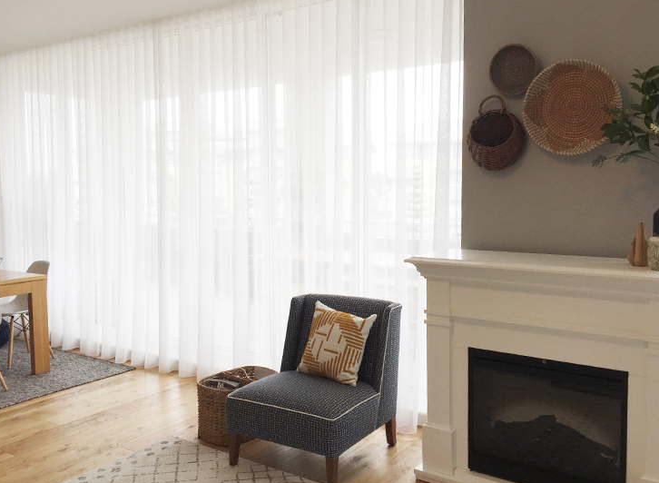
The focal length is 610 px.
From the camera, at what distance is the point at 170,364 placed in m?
4.65

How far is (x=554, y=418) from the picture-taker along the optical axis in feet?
8.41

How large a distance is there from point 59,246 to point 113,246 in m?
0.73

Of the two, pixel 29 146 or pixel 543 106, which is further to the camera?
pixel 29 146

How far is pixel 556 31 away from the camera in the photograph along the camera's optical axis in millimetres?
2762

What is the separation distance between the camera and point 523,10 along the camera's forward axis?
2845 mm

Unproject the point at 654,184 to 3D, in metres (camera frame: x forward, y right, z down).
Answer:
(2.56, 1.37, -0.24)

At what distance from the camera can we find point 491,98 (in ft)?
9.69

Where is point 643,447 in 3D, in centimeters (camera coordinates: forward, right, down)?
(235, 122, 80)

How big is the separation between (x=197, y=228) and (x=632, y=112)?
2.97 m

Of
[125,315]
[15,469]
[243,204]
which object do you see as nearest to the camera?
[15,469]

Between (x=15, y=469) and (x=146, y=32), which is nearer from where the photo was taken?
(x=15, y=469)

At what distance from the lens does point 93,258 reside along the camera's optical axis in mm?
5153

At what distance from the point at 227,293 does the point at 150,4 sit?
2054 millimetres

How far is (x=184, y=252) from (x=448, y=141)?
7.18 feet

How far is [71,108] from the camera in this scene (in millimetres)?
5187

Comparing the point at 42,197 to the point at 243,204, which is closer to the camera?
the point at 243,204

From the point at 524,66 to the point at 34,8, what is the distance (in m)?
3.33

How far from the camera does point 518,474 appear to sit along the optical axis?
264 centimetres

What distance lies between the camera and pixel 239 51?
4.16 meters

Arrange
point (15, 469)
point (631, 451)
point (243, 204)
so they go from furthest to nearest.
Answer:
1. point (243, 204)
2. point (15, 469)
3. point (631, 451)

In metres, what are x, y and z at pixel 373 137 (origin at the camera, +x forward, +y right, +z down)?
(3.58, 0.26, -0.61)

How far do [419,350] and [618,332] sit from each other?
1.32 m
